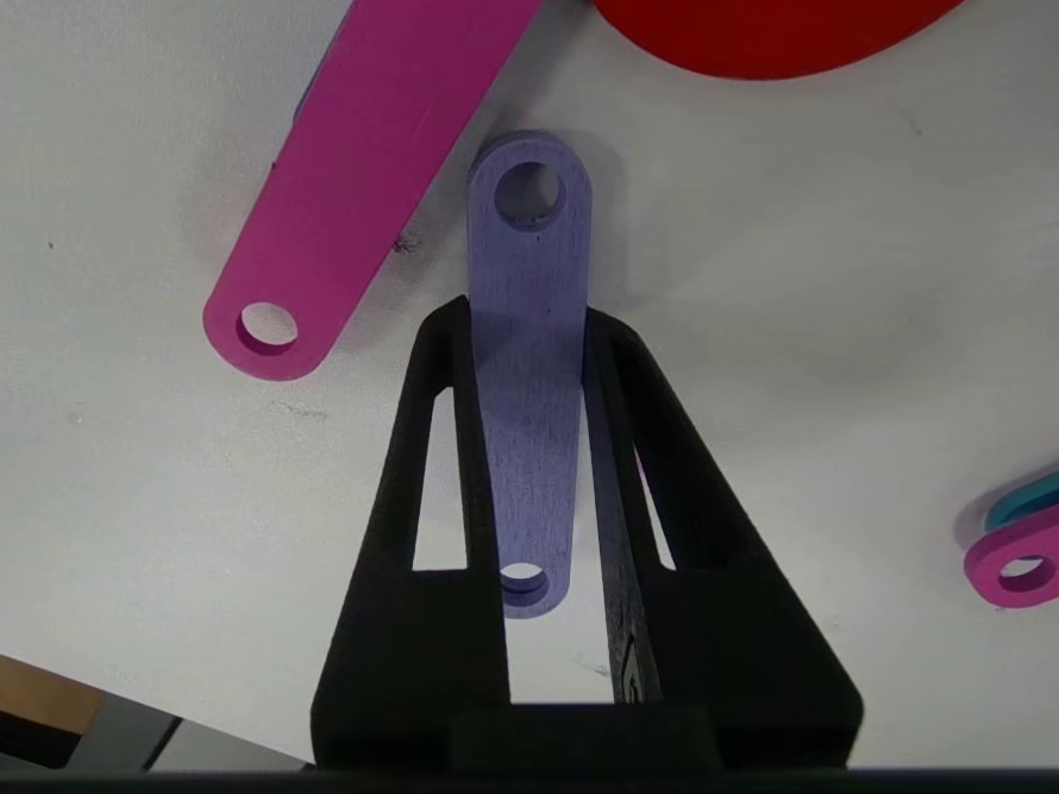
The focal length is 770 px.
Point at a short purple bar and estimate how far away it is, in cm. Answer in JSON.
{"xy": [526, 233], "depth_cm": 11.2}
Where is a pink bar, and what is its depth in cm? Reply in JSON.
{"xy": [386, 138], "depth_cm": 10.2}
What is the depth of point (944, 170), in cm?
11.4
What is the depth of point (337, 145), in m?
0.103
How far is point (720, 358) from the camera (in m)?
0.132
